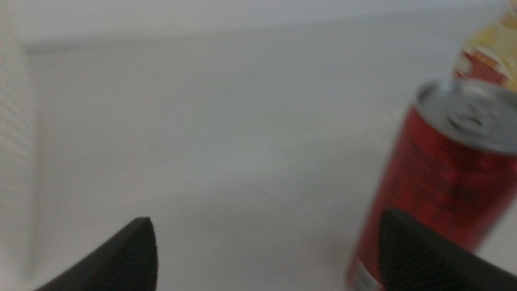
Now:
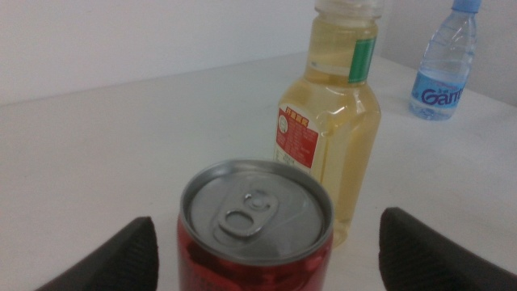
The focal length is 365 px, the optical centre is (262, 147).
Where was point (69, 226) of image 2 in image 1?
[243, 139]
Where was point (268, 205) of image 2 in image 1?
[494, 116]
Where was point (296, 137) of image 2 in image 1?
[479, 79]
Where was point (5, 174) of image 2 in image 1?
[189, 92]
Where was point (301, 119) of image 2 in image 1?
[490, 61]
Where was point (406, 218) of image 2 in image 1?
on the gripper
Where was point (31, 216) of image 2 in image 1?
[213, 127]
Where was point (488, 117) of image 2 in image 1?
out of view
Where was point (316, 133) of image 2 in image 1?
[502, 75]
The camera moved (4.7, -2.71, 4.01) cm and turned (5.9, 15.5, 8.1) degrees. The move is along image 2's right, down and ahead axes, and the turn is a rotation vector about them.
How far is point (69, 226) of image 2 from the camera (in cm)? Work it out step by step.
In image 1: (243, 139)
Lens distortion: small
Corrected for the turn = (243, 139) rotated by (-5.9, -15.5, -8.1) degrees = (142, 188)
Shift in x = 142 - 69 = 73 px
Pixels from centre = 142 - 262 = -120 px
Depth = (focal length * move right - pixels from centre * move ahead) / shift = (365 * 4.7 - (-120) * 4.01) / 73 = (1715.5 - (-481.2)) / 73 = 2196.7 / 73 = 30.1 cm
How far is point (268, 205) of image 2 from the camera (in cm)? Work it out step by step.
In image 1: (494, 116)
Lens distortion: small
Corrected for the turn = (494, 116) rotated by (-5.9, -15.5, -8.1) degrees = (369, 133)
Shift in x = 369 - 268 = 101 px
Pixels from centre = 369 - 262 = 107 px
Depth = (focal length * move right - pixels from centre * move ahead) / shift = (365 * 4.7 - 107 * 4.01) / 101 = (1715.5 - 429.07) / 101 = 1286.43 / 101 = 12.7 cm
